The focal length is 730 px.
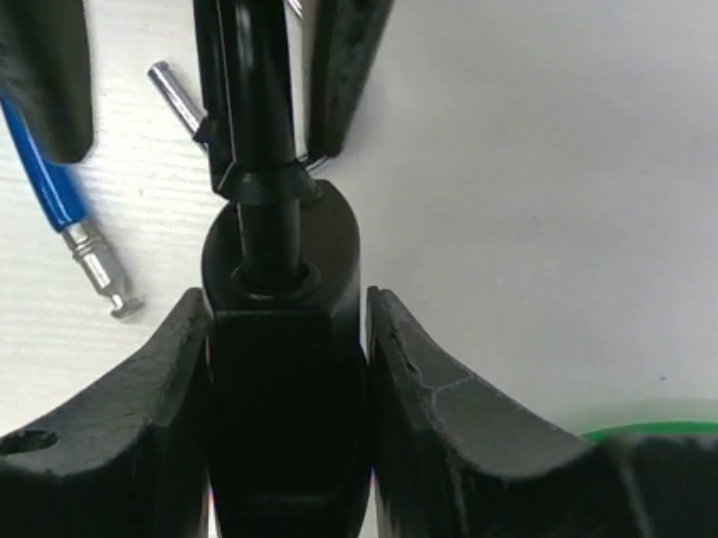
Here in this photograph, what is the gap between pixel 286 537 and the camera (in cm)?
11.4

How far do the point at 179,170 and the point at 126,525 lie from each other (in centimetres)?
17.1

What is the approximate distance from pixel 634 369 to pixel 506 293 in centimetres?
4.4

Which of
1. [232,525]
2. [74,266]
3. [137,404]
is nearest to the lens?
[137,404]

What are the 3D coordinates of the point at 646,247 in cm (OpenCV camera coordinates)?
(8.8, -0.7, 23.0)

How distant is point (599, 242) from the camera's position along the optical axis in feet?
0.754

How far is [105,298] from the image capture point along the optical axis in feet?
0.734

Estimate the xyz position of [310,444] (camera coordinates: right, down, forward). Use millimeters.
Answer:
(-7, 26, 109)

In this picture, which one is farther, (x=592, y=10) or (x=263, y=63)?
(x=592, y=10)

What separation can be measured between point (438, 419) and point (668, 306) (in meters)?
0.167

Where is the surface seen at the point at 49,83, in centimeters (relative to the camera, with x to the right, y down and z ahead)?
(-3.8, -2.3, 8.5)

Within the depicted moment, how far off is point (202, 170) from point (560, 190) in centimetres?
11.3

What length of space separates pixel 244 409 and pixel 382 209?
130 millimetres

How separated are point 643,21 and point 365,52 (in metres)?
0.183

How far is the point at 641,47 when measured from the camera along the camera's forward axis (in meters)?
0.236

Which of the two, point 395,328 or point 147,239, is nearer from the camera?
point 395,328

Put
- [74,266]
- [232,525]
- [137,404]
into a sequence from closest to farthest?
[137,404]
[232,525]
[74,266]

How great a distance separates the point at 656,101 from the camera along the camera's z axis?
235 millimetres

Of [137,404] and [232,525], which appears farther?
[232,525]

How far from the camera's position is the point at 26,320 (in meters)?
0.222

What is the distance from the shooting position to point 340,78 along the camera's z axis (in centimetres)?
9.1

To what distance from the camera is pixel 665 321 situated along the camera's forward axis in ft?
0.749

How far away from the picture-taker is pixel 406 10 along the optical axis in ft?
0.771
